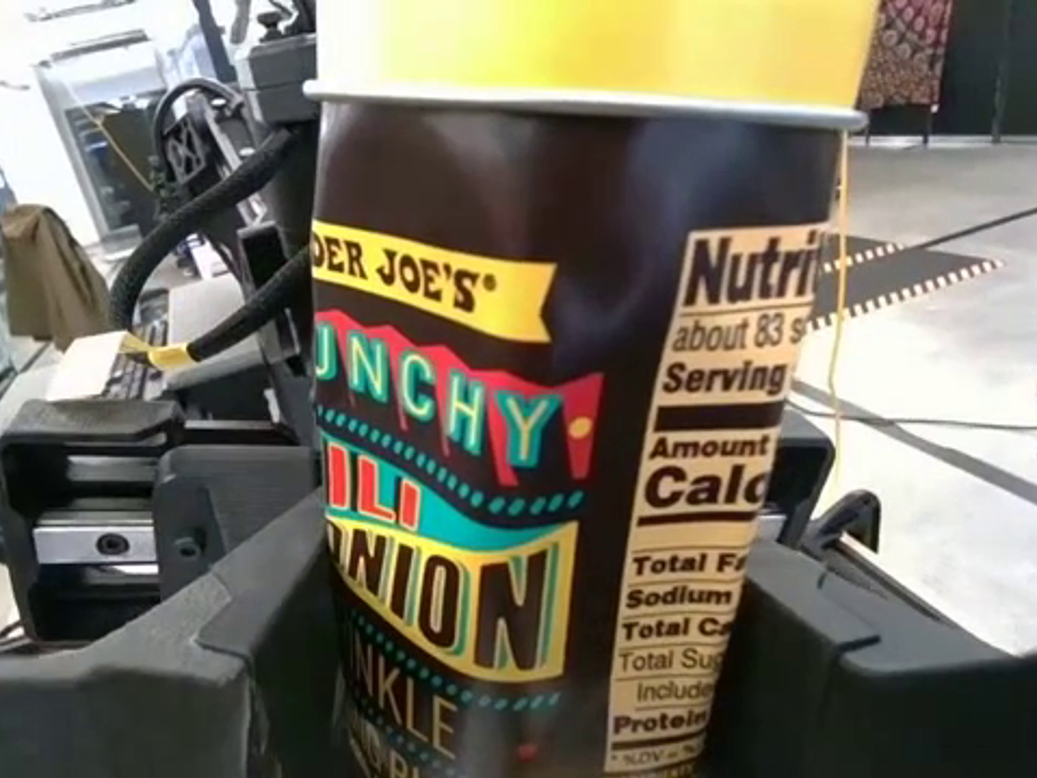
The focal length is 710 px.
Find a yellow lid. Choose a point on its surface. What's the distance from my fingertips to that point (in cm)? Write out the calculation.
Where the fingertips would meet: pixel (493, 512), depth ≈ 10.9 cm
Yellow lid: pixel (711, 50), depth ≈ 5.2 cm
Forward = object depth - fingertip depth = 5.2 - 10.9 = -5.7 cm
Right of the fingertips ≈ 1.1 cm
Down from the fingertips ≈ -4.4 cm
Distance = √(forward² + right² + down²) = √((-5.7)² + 1.1² + (-4.4)²) = 7.3 cm
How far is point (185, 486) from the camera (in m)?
0.144
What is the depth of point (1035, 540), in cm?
159.5
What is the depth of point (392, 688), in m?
0.079
